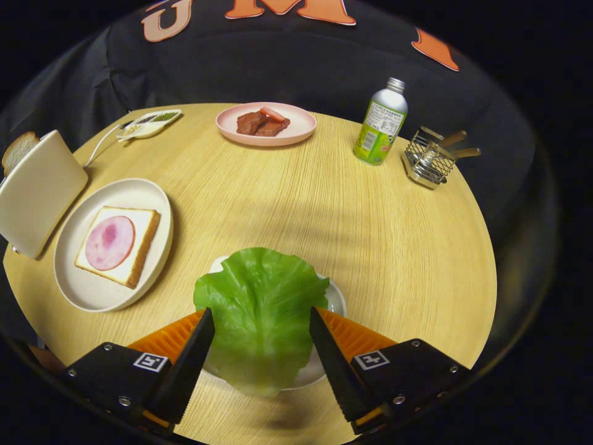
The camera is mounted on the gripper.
Distance from camera: which is greater, the pink ham round located at (117, 245) or the crinkled green lettuce leaf located at (260, 311)?
pink ham round

What distance is the round wooden table located at (355, 247) from the camera at? (Unit: centimeters)
24.0

What's the z-distance of the small white dish located at (335, 301) from the camera? (Unit: centimeters)
18.2

Which is farther out, the spot at (144, 249) or the spot at (338, 214)?
spot at (338, 214)

i need the depth for the spot at (232, 86)
(Unit: centimeters)
51.3

